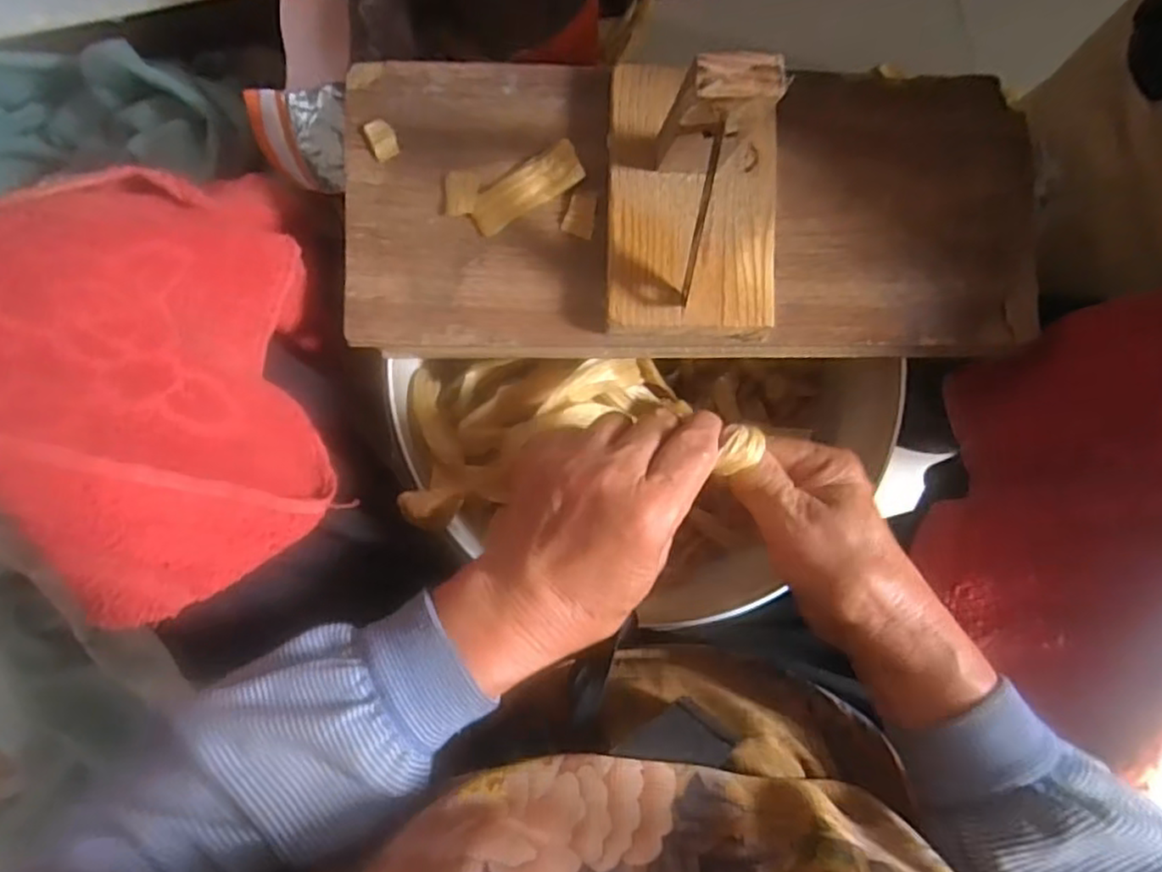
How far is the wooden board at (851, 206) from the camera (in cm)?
37.3
